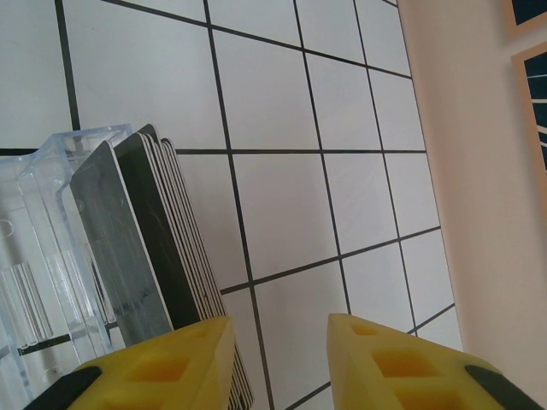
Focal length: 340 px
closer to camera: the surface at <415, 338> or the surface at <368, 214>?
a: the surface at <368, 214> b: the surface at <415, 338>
b: the surface at <415, 338>
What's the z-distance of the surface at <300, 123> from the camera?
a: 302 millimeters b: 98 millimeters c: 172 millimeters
a: 302 millimeters
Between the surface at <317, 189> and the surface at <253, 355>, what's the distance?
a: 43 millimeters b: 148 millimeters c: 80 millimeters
b: 148 millimeters
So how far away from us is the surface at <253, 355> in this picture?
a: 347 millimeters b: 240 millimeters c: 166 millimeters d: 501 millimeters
b: 240 millimeters
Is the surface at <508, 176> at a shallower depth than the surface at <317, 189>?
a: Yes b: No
b: No
